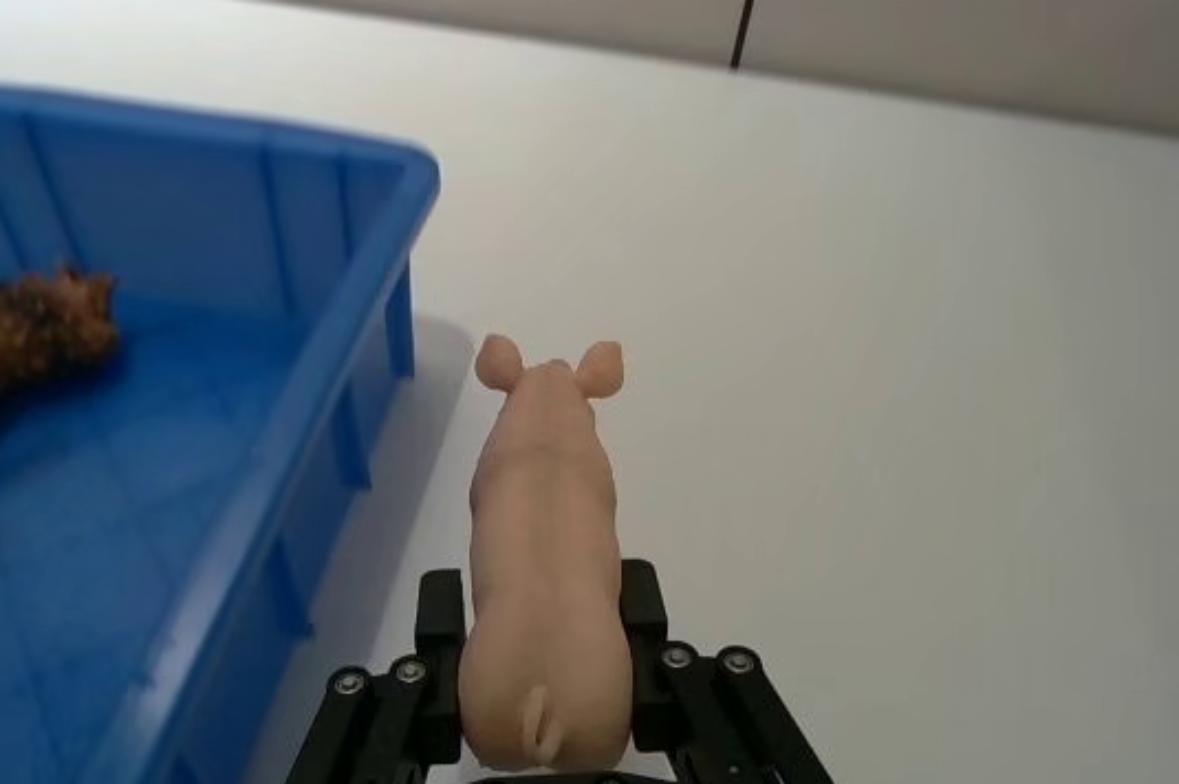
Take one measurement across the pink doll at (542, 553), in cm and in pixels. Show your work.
True size ≈ 2.7 cm
Edge pixels: (470, 553), (620, 553)
Size in pixels = 620 − 470 = 150 px
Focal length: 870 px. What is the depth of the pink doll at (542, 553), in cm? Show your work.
Distance from the camera = focal length × true size ÷ size in pixels = 870 × 2.7 ÷ 150 = 15.7 cm
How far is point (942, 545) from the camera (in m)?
0.245
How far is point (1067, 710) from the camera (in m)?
0.212
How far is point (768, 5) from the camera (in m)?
0.429
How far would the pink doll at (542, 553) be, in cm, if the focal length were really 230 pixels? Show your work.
Distance from the camera = focal length × true size ÷ size in pixels = 230 × 2.7 ÷ 150 = 4.1 cm
